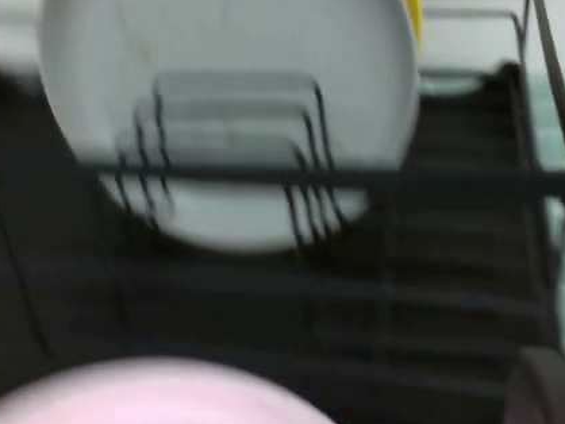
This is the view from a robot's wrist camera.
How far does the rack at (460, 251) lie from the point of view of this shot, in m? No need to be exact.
0.43 m.
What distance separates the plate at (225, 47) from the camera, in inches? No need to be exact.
17 in.
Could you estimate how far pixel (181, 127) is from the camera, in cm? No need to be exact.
44 cm.
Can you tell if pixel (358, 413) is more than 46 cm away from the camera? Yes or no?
No.
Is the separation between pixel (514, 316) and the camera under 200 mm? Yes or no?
No.
